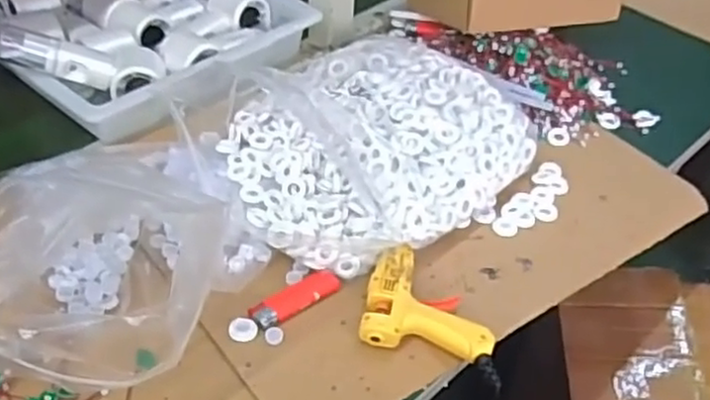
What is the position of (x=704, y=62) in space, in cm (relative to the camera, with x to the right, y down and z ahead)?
(44.6, -17.1, 93.4)

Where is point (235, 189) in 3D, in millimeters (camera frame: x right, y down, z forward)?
(-113, -8, 656)

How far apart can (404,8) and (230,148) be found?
1.280 feet

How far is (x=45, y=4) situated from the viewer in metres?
0.879

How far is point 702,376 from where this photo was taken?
2.986 feet

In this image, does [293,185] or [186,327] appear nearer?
[186,327]

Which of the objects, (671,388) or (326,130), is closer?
(326,130)

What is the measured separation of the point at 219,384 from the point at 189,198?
6.11 inches

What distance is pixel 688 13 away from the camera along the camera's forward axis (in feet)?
3.379

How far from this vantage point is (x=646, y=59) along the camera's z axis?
3.064 feet

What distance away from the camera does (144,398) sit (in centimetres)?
50.3

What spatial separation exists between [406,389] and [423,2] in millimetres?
559

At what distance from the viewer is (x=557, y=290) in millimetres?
609

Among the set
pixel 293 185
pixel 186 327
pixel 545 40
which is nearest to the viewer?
pixel 186 327

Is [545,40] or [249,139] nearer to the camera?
[249,139]

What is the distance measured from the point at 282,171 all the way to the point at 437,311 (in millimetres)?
219

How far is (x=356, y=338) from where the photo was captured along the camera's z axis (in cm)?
55.2

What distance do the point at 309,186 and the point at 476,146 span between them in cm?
16.4

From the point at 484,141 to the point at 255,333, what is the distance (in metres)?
0.293

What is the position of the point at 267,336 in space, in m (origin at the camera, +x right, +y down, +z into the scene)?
(-0.071, 0.110, 0.546)

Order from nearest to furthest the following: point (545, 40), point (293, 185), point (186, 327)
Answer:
point (186, 327)
point (293, 185)
point (545, 40)

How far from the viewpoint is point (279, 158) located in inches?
27.00

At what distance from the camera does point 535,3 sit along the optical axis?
2.776ft
